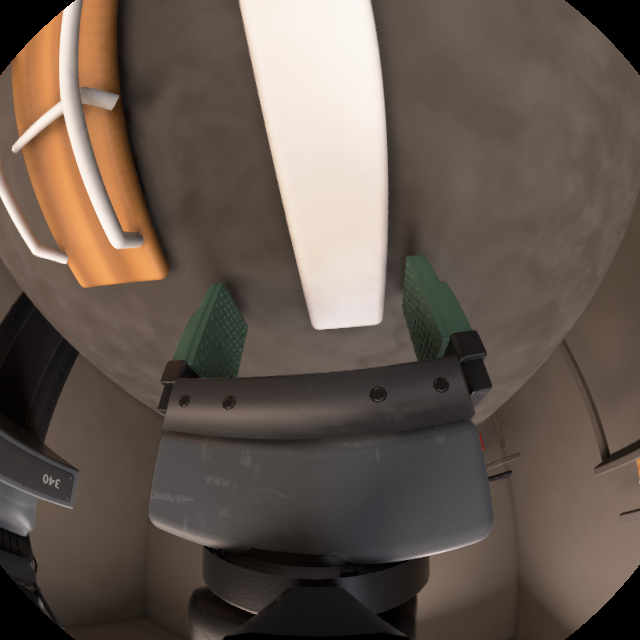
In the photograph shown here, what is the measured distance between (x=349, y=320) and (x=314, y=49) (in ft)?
0.440

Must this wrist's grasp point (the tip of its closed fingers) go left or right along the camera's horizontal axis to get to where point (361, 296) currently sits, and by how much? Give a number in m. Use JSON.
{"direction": "right", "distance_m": 0.024}

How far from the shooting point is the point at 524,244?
4.20 inches

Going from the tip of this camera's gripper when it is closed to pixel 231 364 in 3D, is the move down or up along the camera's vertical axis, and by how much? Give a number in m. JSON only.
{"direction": "down", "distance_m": 0.037}

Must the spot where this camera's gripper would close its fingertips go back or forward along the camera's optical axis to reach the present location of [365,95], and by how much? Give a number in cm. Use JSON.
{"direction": "back", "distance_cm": 7.4}

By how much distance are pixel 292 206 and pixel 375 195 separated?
0.111 feet

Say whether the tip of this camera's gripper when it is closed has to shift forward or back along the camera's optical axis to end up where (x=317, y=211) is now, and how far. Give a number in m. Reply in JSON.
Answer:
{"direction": "back", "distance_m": 0.038}

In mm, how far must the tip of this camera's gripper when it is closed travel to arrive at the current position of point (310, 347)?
61

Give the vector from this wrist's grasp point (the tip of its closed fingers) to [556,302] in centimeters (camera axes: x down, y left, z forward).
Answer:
(-0.2, -21.0, 1.1)

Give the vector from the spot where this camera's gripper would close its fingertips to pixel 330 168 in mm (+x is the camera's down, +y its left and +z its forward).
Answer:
(-43, -6, -52)

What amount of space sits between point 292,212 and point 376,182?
0.036m

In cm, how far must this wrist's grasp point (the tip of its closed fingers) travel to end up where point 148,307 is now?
12.6

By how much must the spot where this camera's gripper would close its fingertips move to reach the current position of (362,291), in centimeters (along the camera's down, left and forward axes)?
(-0.1, -2.4, -0.5)

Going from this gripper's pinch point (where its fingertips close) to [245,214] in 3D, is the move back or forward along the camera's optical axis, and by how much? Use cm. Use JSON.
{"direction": "back", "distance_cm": 2.8}

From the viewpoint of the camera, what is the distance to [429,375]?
0.061m

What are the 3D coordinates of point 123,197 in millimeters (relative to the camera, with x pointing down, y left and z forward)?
(-57, 92, 77)

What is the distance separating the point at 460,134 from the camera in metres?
0.070

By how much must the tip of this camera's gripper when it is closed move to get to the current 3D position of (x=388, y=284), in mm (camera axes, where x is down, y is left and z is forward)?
(-7, -41, 5)

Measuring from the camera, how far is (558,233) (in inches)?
3.77

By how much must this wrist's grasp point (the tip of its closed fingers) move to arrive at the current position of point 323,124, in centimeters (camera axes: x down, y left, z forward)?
(-5.5, -0.3, -6.5)
